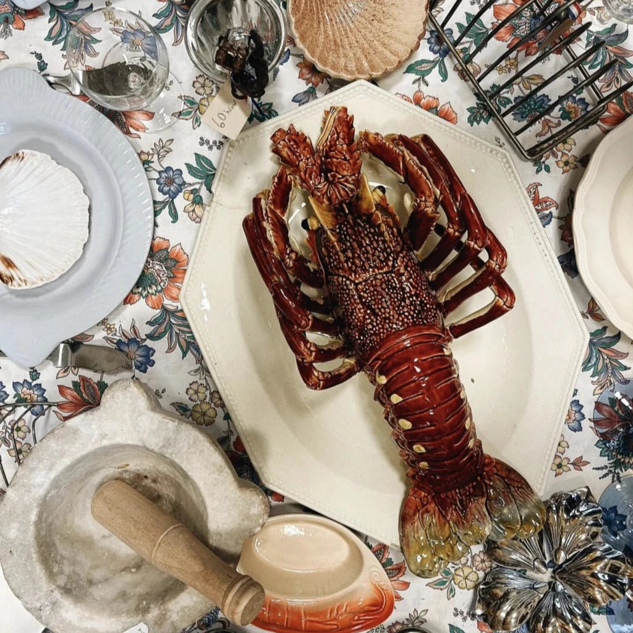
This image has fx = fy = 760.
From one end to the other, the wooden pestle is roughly 151 mm.
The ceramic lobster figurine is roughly 189 mm across.
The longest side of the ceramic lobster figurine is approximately 391 mm.
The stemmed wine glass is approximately 79 mm in width.
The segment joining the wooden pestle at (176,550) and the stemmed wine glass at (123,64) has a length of 403 mm.
